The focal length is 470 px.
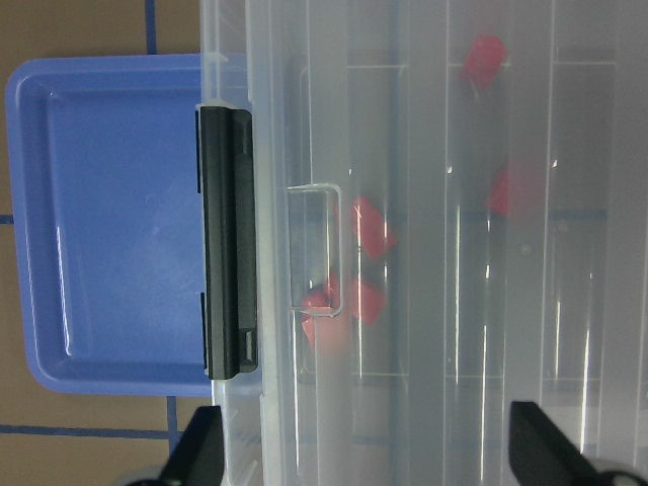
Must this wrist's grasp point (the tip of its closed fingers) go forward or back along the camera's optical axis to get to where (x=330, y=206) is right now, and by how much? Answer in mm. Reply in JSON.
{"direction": "forward", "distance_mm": 305}

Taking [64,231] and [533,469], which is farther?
[64,231]

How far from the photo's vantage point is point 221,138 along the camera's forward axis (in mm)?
295

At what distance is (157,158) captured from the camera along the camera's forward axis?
474 millimetres

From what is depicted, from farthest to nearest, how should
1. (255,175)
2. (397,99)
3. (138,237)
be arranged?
1. (138,237)
2. (397,99)
3. (255,175)

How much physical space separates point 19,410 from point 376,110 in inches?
19.96

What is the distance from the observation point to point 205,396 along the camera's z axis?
47.7cm

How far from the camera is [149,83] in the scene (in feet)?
1.498

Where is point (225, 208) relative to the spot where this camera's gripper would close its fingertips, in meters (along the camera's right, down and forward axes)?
(-0.077, -0.081, 0.141)

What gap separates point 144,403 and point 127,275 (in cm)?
14.1

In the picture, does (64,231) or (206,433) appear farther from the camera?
(64,231)

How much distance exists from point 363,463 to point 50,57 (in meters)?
0.529

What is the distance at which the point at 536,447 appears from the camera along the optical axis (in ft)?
0.412

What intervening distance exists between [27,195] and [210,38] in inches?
11.49

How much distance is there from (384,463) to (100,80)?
0.482 meters

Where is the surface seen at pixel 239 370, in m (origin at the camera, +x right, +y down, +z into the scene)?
(-0.059, 0.085, 0.320)

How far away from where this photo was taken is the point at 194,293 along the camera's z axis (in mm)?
489

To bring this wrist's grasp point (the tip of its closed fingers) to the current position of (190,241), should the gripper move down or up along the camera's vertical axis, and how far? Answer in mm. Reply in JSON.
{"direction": "up", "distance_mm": 61}

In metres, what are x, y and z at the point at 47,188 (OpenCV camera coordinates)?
(-0.287, -0.058, 0.480)

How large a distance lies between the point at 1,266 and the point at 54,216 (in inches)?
3.39

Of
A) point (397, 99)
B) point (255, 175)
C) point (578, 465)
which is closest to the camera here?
point (578, 465)

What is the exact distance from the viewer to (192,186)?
47.5 cm

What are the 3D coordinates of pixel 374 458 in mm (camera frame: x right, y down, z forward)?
(50, 225, 495)

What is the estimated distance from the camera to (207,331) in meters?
0.312

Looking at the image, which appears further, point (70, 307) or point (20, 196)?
point (70, 307)

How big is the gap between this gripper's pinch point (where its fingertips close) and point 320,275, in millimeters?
314

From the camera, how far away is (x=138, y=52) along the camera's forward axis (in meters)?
0.464
